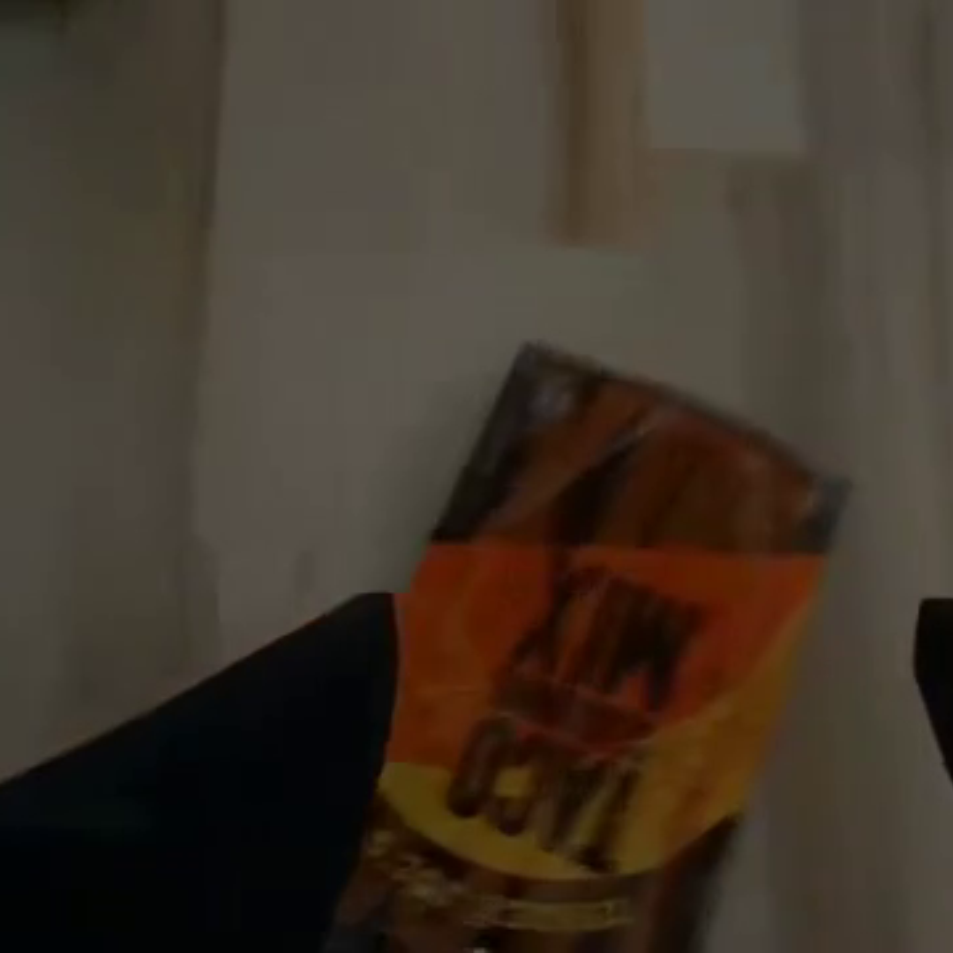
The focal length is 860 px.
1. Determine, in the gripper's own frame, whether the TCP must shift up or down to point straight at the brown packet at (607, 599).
down
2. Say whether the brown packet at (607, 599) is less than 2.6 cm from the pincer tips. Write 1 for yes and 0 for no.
0
